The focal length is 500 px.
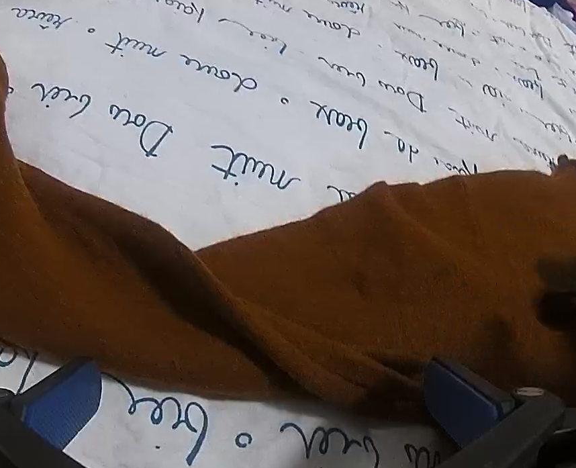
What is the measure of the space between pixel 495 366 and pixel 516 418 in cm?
12.9

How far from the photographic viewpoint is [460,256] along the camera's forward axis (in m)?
0.240

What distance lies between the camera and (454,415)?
119 millimetres

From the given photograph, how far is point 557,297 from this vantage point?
238mm

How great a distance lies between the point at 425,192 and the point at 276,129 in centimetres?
9.0

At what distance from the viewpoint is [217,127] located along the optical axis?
0.855 feet

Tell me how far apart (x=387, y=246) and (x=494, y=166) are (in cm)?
15.2

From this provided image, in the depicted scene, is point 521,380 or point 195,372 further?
point 521,380

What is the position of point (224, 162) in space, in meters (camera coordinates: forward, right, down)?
(0.246, -0.031, -0.035)

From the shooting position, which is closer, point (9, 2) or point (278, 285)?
point (278, 285)

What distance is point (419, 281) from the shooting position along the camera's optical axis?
219mm

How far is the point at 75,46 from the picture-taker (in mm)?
263

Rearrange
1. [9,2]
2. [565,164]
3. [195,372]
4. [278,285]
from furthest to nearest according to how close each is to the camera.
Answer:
[565,164] > [9,2] > [278,285] > [195,372]

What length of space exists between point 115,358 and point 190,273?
1.57 inches

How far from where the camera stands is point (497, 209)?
11.13 inches

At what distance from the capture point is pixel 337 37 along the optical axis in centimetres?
37.8

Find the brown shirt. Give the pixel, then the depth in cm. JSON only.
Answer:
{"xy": [270, 277], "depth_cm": 20.0}

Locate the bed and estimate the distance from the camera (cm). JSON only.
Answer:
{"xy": [203, 49], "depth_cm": 30.5}

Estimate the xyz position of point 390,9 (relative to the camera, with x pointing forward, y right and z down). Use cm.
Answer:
(47.0, 10.6, -23.0)
